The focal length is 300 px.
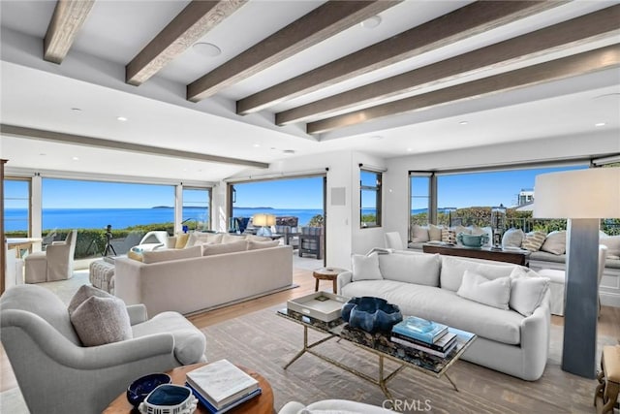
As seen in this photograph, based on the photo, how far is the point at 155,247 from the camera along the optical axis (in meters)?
6.31

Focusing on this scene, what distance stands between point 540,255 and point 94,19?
20.2ft

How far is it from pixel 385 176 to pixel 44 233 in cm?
842

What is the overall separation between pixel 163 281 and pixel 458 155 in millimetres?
5624

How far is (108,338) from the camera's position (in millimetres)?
1658

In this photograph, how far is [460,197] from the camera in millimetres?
6480

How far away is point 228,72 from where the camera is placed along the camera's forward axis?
282 cm

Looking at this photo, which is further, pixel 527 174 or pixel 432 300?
pixel 527 174

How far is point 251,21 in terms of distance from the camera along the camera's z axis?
2.22 metres

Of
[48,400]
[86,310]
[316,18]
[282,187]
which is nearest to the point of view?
[48,400]

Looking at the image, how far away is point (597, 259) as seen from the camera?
2.29 m

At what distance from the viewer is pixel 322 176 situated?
6.54 m

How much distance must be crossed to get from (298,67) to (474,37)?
1.55 metres

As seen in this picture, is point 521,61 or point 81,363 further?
point 521,61

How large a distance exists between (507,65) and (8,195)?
936cm

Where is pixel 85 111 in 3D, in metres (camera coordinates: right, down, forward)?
(-2.71, -1.15, 3.59)

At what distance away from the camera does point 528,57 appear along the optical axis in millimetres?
2391

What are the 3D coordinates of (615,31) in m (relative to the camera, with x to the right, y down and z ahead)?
(2.08, -1.19, 2.02)

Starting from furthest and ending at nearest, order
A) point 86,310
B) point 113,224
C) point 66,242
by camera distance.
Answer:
point 113,224, point 66,242, point 86,310

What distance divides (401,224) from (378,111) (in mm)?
3324

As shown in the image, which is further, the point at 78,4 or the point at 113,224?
the point at 113,224

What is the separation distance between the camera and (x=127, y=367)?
1602mm

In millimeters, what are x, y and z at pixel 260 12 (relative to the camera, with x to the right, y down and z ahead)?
(-355, -1387, 2111)
